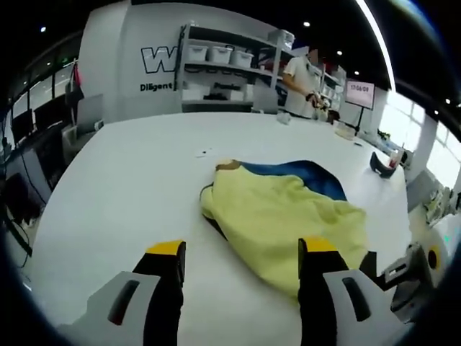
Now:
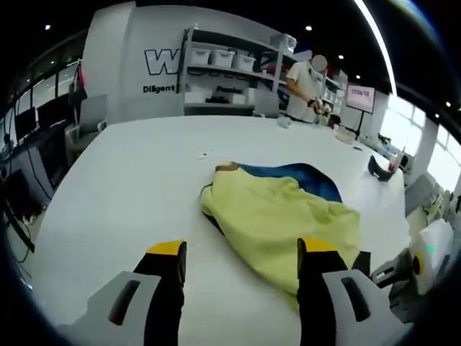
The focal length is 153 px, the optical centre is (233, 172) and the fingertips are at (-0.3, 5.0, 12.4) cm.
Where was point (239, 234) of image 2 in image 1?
[242, 238]
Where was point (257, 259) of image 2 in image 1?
[260, 260]
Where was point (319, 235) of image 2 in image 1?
[326, 236]
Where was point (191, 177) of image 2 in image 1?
[190, 176]
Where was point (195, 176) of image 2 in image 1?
[194, 176]
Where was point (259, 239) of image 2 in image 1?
[263, 241]
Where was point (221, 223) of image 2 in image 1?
[223, 227]
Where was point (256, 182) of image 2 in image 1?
[259, 180]
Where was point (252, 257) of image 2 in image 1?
[255, 259]
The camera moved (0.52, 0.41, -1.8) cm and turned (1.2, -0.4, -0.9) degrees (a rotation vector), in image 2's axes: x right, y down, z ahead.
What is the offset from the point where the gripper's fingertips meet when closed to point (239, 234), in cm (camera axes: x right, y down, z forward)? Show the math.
In image 1: (242, 238)
Lens distortion: small
Corrected for the turn = (242, 238) rotated by (-1.2, 0.4, 0.9) degrees = (242, 242)
Parallax in y = 242 - 234 = 8 px, too small to triangulate
Estimated depth ≈ 18.2 cm
Right of the camera ≈ 0.7 cm
Down from the camera ≈ 7.8 cm
From the fingertips = (right, down, depth) - fingertips = (0.7, 7.8, 18.2) - (-0.3, 5.0, 12.4) = (1.0, 2.8, 5.8) cm
Is that point where the fingertips would close? no
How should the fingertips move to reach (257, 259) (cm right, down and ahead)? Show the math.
In image 1: (260, 260)
Lens distortion: too large to triangulate
Estimated depth ≈ 17.0 cm
Right of the camera ≈ 3.0 cm
Down from the camera ≈ 10.9 cm
From the fingertips = (right, down, depth) - fingertips = (3.0, 10.9, 17.0) - (-0.3, 5.0, 12.4) = (3.3, 5.9, 4.6) cm
Is that point where the fingertips would close? no
